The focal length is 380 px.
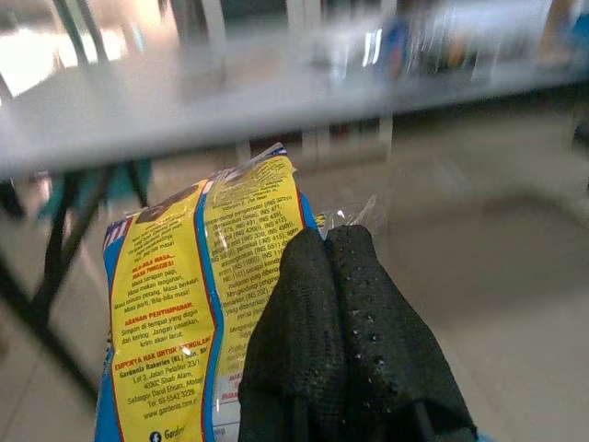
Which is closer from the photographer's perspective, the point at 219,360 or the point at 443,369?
the point at 443,369

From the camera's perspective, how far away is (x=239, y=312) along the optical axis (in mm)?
109

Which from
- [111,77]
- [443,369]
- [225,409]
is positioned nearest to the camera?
[443,369]

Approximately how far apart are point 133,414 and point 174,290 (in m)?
0.04

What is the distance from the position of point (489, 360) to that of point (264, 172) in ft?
3.03

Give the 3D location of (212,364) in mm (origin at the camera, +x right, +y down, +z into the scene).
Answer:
(-23, 39, 103)

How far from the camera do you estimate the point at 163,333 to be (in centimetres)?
11.0

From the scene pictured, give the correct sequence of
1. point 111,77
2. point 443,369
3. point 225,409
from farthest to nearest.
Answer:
point 111,77, point 225,409, point 443,369

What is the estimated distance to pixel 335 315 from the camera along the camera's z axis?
6.4 centimetres

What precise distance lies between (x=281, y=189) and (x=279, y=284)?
5.0cm

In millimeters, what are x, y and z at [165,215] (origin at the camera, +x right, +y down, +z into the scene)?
(-48, -2, 136)

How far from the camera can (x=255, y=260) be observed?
11.4 centimetres

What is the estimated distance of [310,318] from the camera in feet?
0.20

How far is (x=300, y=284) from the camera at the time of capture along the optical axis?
0.07 metres

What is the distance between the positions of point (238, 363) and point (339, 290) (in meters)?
0.05

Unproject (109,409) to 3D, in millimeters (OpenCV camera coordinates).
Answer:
(-54, 54, 107)

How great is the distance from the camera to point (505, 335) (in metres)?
0.90

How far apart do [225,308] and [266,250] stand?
21mm

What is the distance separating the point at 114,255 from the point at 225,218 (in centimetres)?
4.4

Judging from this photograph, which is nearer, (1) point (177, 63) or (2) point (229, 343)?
(2) point (229, 343)

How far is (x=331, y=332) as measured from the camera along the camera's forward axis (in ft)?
0.20

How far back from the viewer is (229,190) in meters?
0.13

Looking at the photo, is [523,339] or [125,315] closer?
[125,315]
